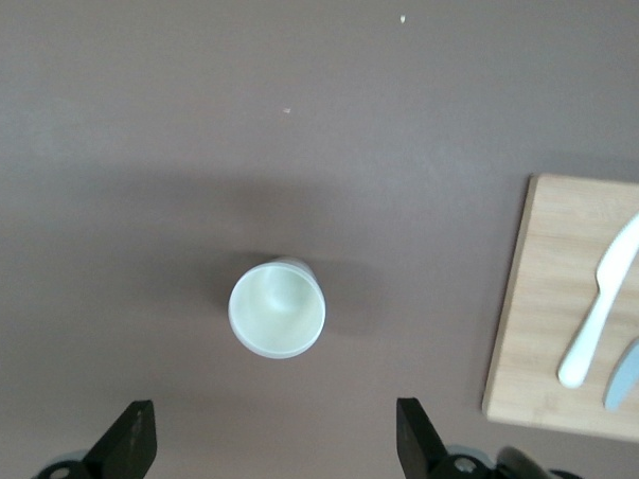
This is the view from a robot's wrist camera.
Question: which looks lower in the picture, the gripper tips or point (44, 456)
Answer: Point (44, 456) is lower in the picture.

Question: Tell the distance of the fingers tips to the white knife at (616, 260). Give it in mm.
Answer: 352mm.

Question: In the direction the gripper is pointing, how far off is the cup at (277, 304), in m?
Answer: 0.239m from the fingertips.

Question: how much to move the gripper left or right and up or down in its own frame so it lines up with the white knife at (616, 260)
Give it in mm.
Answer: The in-plane displacement from the gripper axis to the white knife at (616, 260) amounts to 289mm to the right and 33mm up.

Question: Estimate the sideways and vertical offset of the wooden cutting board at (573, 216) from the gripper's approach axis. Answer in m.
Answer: Move the gripper 0.251m to the right and 0.071m up.

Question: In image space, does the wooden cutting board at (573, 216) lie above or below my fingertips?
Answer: In the picture, the wooden cutting board at (573, 216) is above the fingertips.

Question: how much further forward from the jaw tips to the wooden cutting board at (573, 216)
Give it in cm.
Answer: About 20.0cm.

